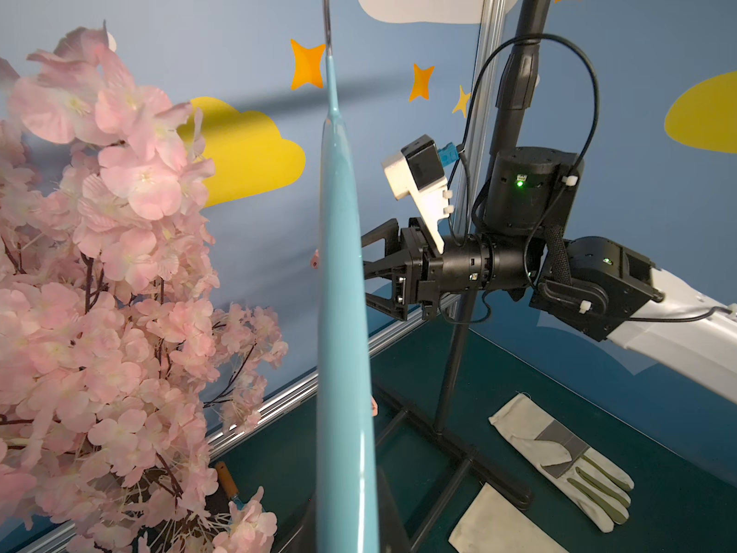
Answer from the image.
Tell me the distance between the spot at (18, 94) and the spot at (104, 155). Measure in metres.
Looks like 0.036 metres.

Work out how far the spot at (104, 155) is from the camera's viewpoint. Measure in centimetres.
It's about 14.3 centimetres away.

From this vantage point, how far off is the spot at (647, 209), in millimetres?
About 610 millimetres.

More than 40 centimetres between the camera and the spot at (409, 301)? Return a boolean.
false

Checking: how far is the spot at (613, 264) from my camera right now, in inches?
The spot at (613, 264) sits about 11.2 inches away.

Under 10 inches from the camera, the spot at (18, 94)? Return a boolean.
true

